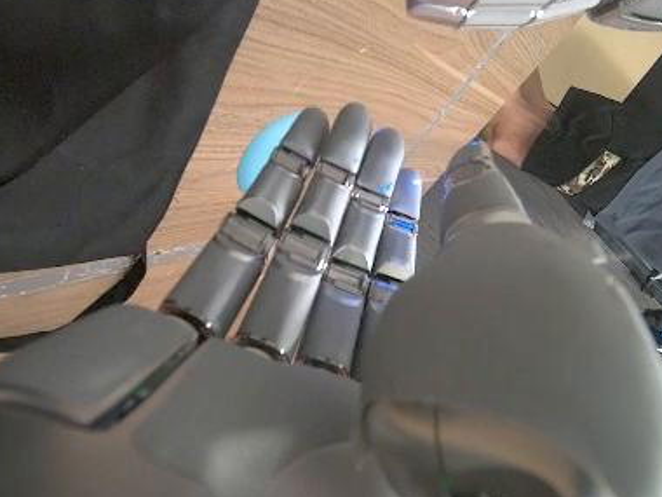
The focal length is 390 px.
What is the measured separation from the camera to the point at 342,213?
0.12 meters

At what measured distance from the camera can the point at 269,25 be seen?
258 mm

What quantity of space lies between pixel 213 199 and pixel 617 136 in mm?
1009

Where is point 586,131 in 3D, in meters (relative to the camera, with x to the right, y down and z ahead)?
(0.642, -0.268, 0.951)

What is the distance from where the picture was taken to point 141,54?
0.20 m

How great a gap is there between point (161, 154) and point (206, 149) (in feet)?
0.20

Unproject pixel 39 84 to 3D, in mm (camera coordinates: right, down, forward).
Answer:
(-130, -67, 188)

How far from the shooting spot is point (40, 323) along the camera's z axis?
332 mm

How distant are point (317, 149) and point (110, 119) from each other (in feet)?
0.48

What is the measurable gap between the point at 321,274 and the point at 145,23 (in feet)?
0.52

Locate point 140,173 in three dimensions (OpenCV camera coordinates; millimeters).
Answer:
(-116, -41, 249)

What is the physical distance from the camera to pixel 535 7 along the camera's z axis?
0.17m

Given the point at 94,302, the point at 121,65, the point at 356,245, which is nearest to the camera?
the point at 356,245

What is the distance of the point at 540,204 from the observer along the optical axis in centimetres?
179.5

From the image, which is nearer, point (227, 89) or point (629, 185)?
point (227, 89)

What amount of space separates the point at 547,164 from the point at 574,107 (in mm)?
145

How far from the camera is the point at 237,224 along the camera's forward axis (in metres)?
0.10

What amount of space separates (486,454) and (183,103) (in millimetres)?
233

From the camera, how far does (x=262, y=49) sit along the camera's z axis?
0.27 meters

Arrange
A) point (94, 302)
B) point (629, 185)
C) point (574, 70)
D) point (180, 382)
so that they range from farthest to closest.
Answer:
point (574, 70)
point (629, 185)
point (94, 302)
point (180, 382)

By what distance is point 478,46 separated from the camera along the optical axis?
46.2cm

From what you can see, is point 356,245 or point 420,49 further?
point 420,49

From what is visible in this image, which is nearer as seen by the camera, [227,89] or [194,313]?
[194,313]
